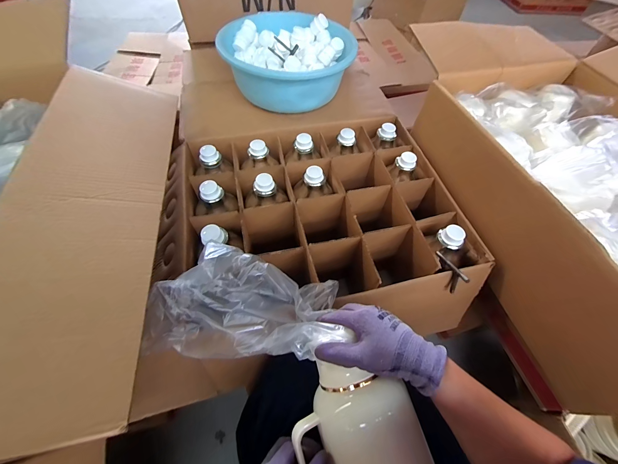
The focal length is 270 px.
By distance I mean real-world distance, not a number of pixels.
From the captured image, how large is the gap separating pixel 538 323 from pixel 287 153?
2.077ft

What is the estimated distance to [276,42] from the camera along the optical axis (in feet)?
2.330

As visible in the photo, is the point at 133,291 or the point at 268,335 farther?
the point at 133,291

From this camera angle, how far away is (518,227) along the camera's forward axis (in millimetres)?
481

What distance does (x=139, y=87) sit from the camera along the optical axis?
0.589 metres

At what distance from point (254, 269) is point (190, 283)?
9.8 cm

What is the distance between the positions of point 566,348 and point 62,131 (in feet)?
3.050

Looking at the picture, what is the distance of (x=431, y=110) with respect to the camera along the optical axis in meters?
0.636

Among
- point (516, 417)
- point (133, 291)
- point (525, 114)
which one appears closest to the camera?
point (516, 417)

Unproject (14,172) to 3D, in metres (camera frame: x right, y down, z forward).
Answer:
(-0.437, -0.088, 0.394)

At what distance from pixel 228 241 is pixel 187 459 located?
542 millimetres

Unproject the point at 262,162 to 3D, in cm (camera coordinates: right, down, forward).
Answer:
(-11.4, -17.3, 65.7)

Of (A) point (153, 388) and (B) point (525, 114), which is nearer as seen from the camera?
(A) point (153, 388)

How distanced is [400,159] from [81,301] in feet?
2.311

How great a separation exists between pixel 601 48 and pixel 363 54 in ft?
3.960

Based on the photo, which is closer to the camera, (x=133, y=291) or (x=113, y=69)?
(x=133, y=291)

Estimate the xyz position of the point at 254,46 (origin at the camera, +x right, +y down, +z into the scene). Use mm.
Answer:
(-151, -511, 730)

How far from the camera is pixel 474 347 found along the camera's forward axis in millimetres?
819

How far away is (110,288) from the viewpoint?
50.6 centimetres

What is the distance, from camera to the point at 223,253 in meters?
0.401

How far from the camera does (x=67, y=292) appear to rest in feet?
1.410

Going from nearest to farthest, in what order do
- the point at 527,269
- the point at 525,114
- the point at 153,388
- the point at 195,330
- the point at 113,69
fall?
1. the point at 195,330
2. the point at 153,388
3. the point at 527,269
4. the point at 525,114
5. the point at 113,69

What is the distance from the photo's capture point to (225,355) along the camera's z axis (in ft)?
1.258
